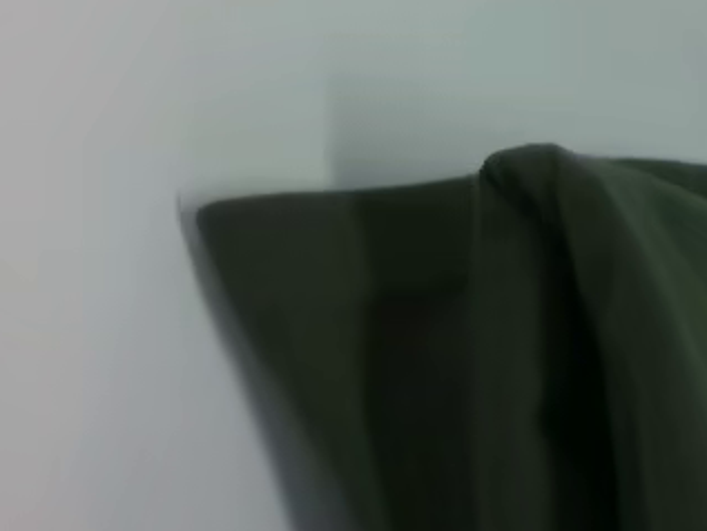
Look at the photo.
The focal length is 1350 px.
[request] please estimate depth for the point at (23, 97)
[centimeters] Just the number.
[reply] 20.7
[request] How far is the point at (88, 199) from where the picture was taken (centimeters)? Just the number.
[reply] 20.6
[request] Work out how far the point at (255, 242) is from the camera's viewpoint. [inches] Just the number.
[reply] 8.5
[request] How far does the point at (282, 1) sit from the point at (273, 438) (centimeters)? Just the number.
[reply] 7.7
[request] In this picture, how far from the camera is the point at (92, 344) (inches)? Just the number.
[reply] 7.8
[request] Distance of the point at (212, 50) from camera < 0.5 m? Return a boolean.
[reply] true
